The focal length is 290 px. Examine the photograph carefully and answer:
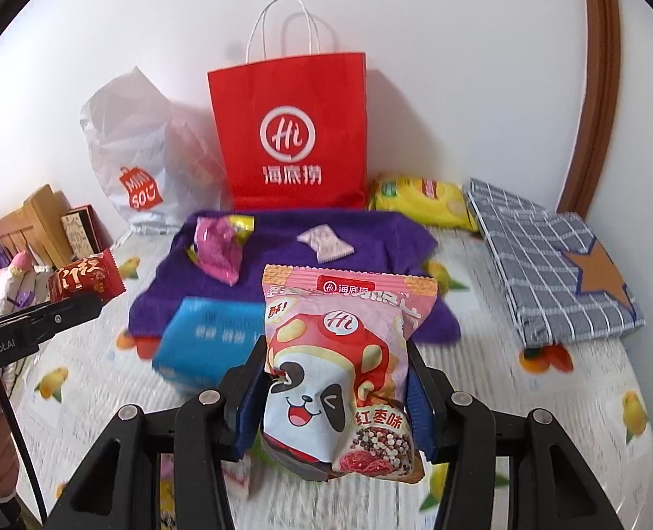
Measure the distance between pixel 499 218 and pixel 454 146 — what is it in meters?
0.171

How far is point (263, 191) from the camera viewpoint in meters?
0.447

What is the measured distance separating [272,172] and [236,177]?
0.212ft

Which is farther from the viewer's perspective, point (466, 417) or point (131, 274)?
point (131, 274)

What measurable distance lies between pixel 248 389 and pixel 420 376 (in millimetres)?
54

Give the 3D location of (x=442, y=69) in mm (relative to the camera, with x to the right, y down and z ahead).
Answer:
(191, -332, 367)

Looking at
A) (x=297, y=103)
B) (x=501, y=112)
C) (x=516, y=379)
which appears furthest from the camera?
(x=501, y=112)

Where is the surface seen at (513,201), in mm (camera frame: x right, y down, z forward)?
(366, -126, 461)

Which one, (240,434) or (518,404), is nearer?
(240,434)

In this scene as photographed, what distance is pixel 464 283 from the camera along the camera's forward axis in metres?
0.336

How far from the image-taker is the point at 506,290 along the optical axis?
29.6cm

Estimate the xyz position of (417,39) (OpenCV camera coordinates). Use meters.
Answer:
(0.144, -0.372, 0.339)

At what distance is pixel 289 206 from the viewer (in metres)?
0.452

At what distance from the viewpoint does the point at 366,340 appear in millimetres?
89

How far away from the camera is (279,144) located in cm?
38.8

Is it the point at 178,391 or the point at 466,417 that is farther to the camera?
the point at 178,391

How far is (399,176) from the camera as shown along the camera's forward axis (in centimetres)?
48.0

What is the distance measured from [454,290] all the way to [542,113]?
0.410 metres

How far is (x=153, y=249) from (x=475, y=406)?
1.716 feet

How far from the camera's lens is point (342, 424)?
0.237 feet

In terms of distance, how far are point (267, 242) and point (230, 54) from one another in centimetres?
35.2

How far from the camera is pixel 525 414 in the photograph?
0.194 meters

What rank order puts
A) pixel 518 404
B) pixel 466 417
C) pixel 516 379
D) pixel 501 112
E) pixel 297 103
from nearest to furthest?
pixel 466 417, pixel 518 404, pixel 516 379, pixel 297 103, pixel 501 112
